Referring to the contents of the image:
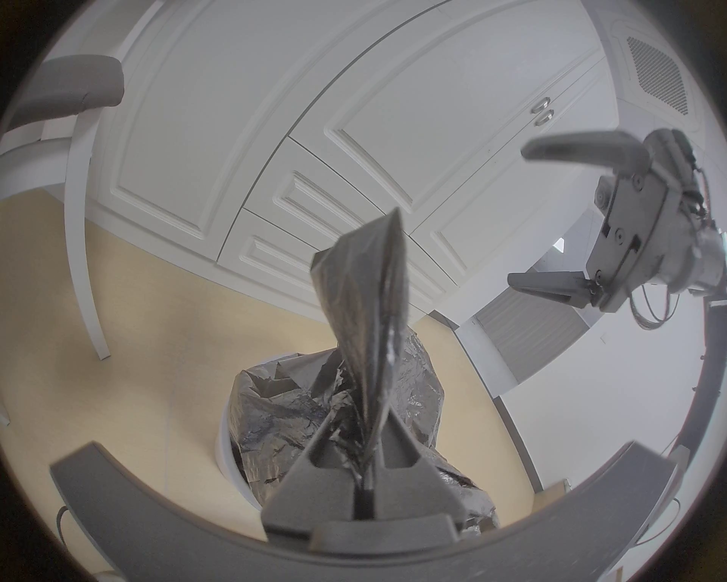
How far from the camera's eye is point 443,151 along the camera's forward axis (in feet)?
1.29

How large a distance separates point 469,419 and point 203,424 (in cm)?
141.0

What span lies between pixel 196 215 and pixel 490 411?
226.6cm

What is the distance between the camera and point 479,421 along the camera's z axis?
1.13 metres

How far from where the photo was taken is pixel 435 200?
0.49m

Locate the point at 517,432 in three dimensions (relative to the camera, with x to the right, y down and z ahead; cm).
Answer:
(147.2, 134.3, 129.9)

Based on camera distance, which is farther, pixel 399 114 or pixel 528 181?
pixel 528 181

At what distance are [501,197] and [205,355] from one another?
0.94 m

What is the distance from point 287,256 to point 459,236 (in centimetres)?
53.5

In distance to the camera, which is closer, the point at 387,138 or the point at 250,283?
the point at 387,138

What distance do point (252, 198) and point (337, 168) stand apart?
0.20 metres

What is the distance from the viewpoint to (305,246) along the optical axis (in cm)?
49.2

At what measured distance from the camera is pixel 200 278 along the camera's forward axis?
1.526 feet

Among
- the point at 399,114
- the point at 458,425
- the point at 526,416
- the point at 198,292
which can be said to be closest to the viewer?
the point at 399,114

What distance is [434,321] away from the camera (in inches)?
76.83

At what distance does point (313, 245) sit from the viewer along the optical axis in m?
0.49

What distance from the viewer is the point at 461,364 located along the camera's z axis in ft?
5.52

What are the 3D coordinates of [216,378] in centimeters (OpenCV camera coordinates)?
(-32.6, 19.3, 34.7)

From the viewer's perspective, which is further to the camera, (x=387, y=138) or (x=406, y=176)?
(x=406, y=176)

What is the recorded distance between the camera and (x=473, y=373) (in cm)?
179.2

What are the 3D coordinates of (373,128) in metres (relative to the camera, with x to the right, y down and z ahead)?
(0.021, -0.338, 0.333)

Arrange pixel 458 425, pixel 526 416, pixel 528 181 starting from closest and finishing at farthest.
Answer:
pixel 528 181 → pixel 458 425 → pixel 526 416

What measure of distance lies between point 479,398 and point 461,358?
444 mm
